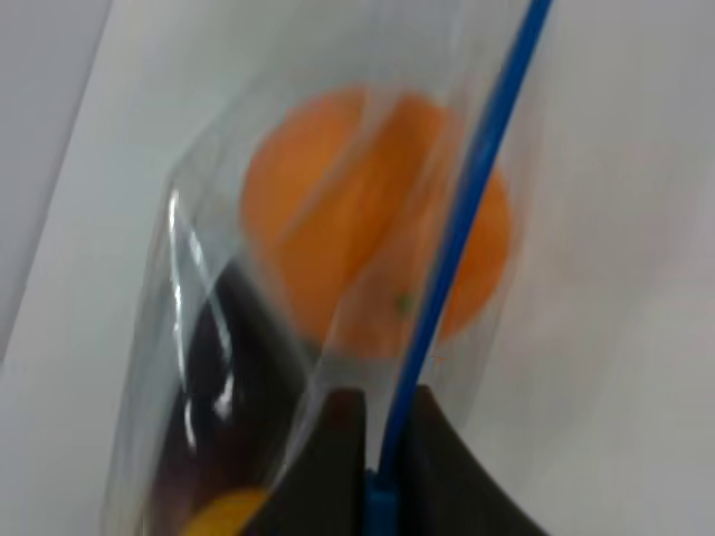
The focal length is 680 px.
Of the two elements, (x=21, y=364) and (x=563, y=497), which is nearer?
(x=563, y=497)

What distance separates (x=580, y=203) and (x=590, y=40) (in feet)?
0.173

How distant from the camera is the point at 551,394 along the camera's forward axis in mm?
172

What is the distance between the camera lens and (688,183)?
0.609 ft

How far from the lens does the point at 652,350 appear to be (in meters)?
0.168

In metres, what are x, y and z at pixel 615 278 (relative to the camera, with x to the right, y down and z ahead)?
(0.069, 0.004, 0.181)

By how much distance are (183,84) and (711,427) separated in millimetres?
291

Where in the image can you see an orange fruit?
[358, 223]

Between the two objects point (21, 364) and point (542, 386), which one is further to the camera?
point (21, 364)

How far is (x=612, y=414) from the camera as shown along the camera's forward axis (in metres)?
0.163

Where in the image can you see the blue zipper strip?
(460, 213)

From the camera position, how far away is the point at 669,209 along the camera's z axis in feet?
0.607

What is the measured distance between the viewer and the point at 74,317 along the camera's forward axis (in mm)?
334

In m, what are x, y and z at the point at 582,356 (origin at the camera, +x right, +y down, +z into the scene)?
(0.058, 0.024, 0.174)

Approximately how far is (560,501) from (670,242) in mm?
74

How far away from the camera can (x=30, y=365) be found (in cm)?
33.9

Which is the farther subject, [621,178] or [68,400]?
[68,400]

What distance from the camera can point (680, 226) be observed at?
0.597 ft

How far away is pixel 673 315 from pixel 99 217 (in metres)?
0.280
